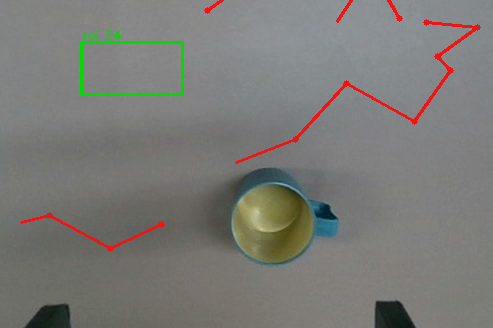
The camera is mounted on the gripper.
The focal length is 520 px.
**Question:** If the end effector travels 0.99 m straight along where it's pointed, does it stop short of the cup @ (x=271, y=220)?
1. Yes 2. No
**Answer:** 2.

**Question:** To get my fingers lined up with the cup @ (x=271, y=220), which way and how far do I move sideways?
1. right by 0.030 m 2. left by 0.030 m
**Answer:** 1.

